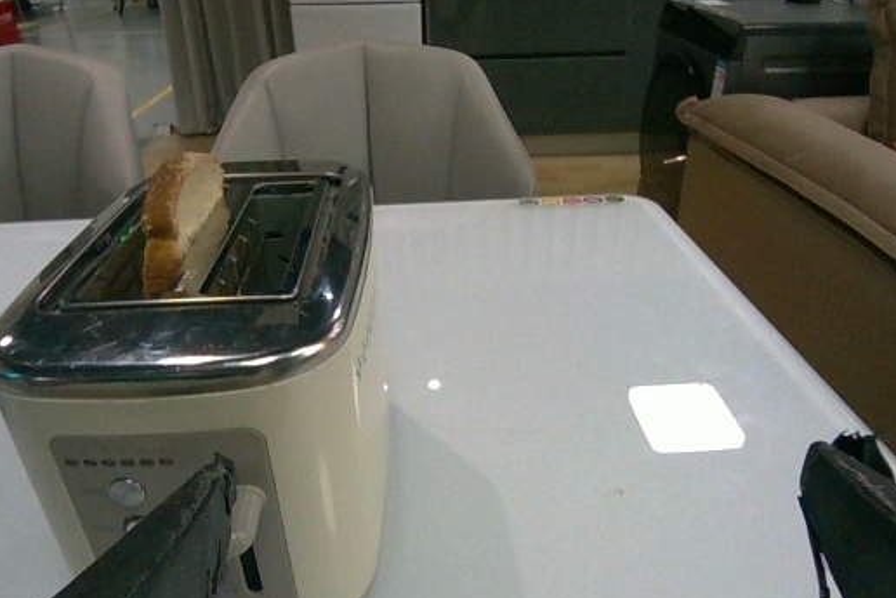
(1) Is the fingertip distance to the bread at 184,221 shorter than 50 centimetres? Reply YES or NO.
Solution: YES
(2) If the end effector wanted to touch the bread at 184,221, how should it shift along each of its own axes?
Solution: 12.8 centimetres to the left; 5.9 centimetres down; 23.2 centimetres forward
